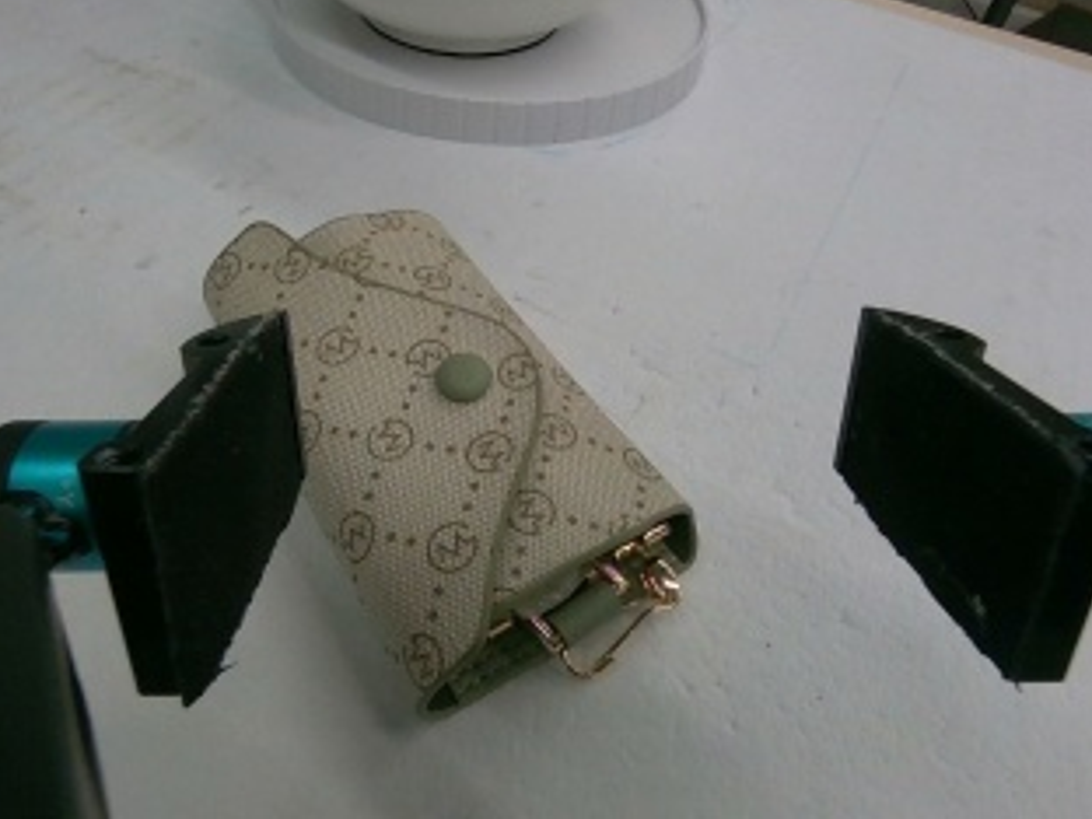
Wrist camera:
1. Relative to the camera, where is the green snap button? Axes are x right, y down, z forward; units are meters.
[-0.008, -0.004, 0.135]
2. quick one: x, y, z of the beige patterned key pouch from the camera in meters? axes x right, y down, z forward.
[0.000, 0.021, 0.125]
